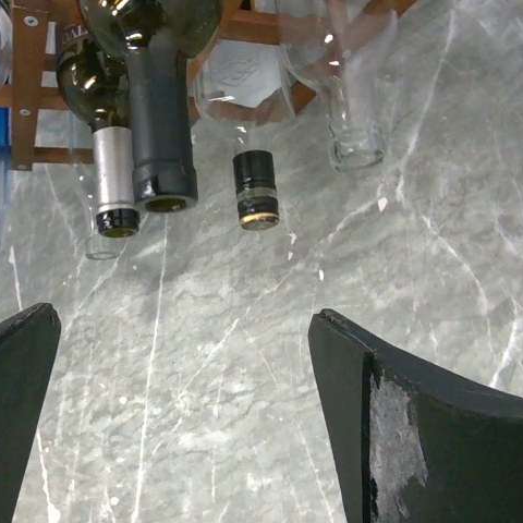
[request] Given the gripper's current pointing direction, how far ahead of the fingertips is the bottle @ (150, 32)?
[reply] About 141 millimetres
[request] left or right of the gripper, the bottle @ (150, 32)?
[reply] Left
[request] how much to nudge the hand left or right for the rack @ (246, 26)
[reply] 33 millimetres right
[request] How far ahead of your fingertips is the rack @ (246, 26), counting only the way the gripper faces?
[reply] About 226 millimetres
